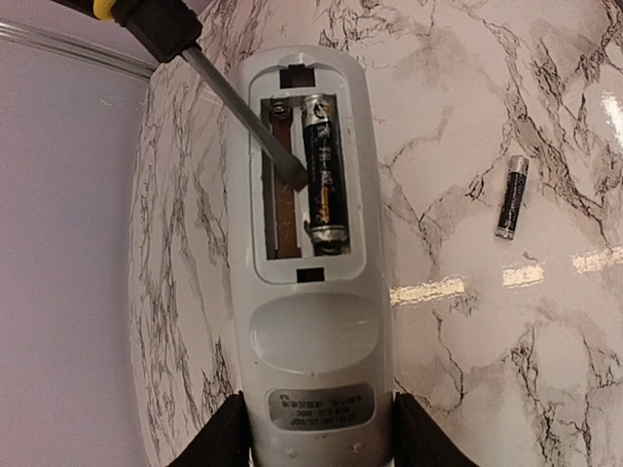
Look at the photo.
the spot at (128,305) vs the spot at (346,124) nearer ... spot at (346,124)
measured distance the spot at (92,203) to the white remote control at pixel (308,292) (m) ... 0.628
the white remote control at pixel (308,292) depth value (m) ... 0.080
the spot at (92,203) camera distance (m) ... 0.530
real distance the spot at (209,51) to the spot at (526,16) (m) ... 0.423
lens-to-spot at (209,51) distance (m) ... 0.415
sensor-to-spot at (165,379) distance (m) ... 0.391
